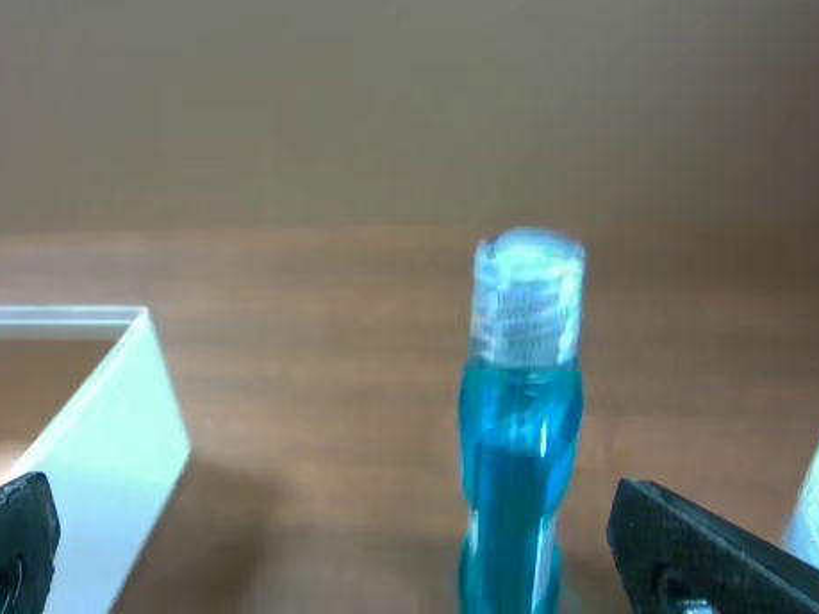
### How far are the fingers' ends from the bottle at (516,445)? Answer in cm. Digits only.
8.5

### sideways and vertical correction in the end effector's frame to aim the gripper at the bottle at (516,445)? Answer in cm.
4.8 to the right and 3.7 down

